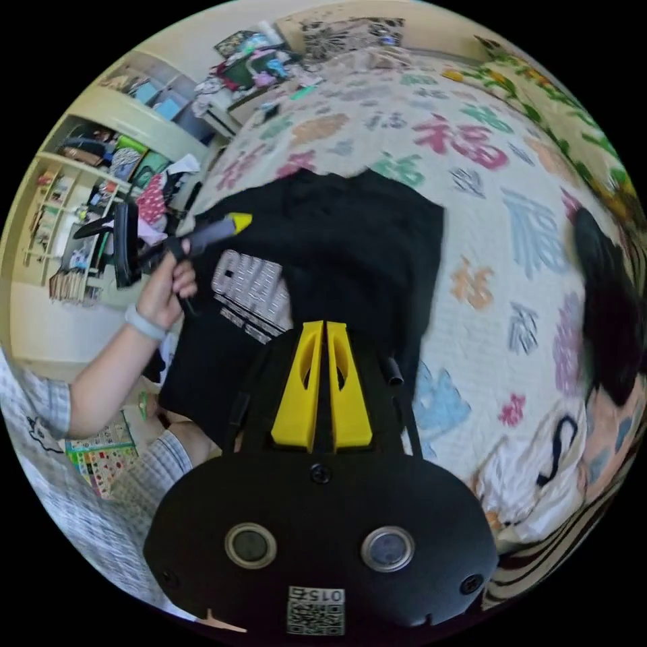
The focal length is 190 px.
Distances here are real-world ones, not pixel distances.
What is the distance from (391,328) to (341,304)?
7.9cm

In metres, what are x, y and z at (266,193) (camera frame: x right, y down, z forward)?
(-0.135, -0.310, 0.362)

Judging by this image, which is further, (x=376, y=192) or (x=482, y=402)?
(x=376, y=192)

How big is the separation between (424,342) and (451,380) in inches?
2.52

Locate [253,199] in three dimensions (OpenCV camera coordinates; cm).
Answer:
(-17.3, -30.8, 37.4)

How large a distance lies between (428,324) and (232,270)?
0.396 meters

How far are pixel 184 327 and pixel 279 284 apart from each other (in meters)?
0.341

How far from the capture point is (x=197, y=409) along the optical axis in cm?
40.4

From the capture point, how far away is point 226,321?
37.4 centimetres

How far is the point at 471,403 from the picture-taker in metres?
0.197

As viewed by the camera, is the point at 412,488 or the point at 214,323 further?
the point at 214,323

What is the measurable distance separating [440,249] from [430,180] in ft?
0.448

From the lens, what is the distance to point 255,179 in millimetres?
411

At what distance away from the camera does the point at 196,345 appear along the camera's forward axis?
16.24 inches

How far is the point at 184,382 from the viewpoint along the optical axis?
1.393 feet

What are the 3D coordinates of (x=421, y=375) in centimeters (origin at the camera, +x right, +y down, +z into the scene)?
(12.8, 6.3, 22.8)

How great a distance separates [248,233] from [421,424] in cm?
46.8

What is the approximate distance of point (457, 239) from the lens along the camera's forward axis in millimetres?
216

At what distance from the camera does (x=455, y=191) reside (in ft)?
0.706

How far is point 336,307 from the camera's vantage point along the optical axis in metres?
0.276

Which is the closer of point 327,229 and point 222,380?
point 327,229

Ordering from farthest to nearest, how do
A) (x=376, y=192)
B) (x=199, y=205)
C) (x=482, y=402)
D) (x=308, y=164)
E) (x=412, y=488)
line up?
(x=199, y=205) → (x=308, y=164) → (x=376, y=192) → (x=482, y=402) → (x=412, y=488)

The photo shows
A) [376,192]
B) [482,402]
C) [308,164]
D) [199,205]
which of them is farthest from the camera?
[199,205]
